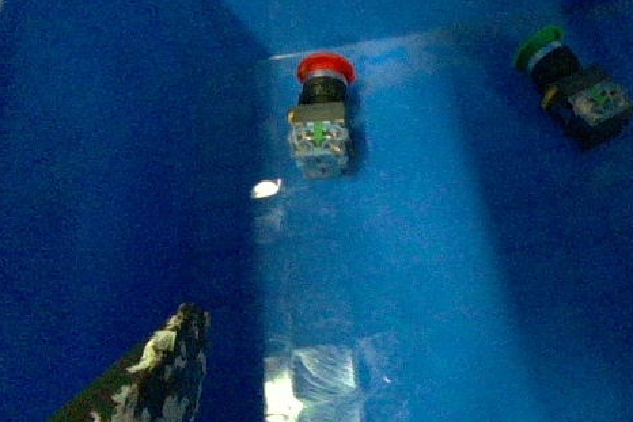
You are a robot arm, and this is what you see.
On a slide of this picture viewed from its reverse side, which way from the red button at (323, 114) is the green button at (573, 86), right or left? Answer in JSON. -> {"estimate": "left"}
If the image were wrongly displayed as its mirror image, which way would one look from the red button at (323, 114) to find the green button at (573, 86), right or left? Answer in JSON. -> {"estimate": "left"}
